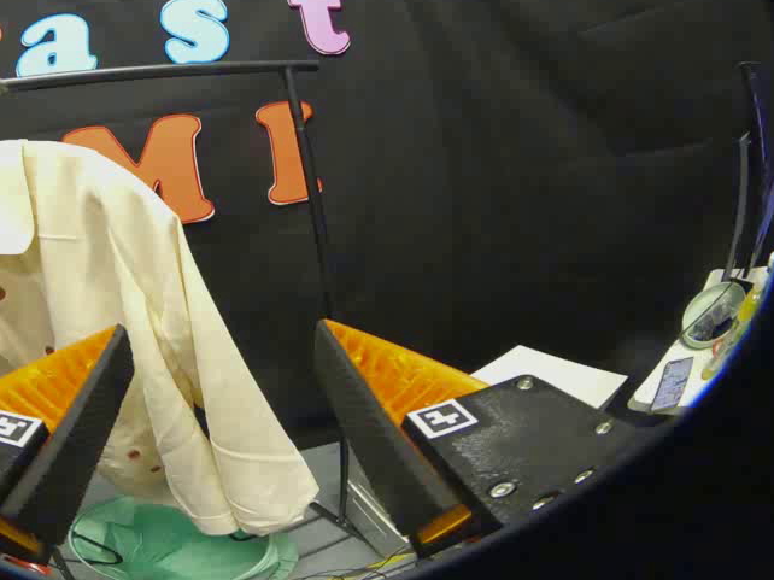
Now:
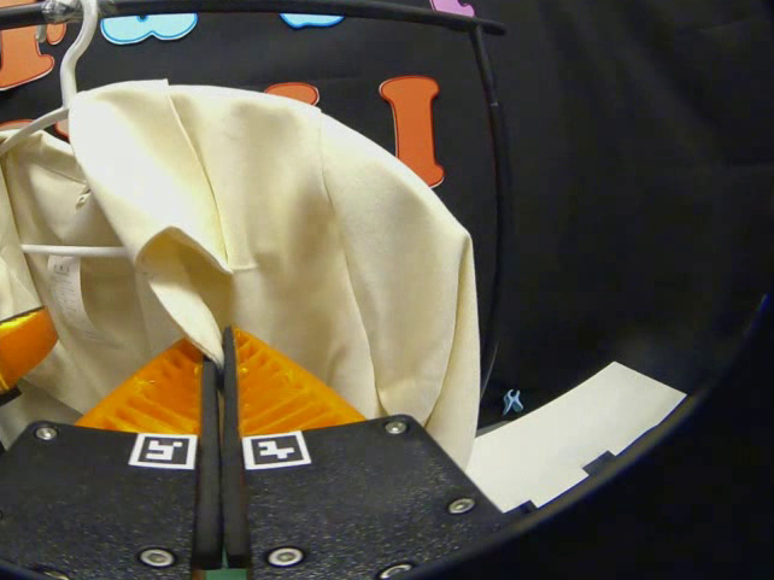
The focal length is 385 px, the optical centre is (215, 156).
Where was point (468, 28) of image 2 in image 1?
[281, 70]
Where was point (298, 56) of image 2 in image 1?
[185, 90]
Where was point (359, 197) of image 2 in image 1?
[114, 194]
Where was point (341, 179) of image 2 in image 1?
[106, 185]
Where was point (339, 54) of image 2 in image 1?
[222, 87]
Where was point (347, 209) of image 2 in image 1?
[109, 200]
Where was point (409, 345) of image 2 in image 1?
[155, 277]
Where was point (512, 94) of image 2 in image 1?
[387, 110]
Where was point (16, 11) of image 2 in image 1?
out of view
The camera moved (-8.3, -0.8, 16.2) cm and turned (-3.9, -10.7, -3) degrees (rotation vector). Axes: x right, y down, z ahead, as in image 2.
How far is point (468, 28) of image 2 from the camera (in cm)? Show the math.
Same point in image 1: (281, 70)
Lens distortion: too large to triangulate
Estimated depth ≈ 33.3 cm
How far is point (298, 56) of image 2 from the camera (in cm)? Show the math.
Same point in image 1: (185, 90)
Lens distortion: too large to triangulate
Estimated depth ≈ 87.4 cm
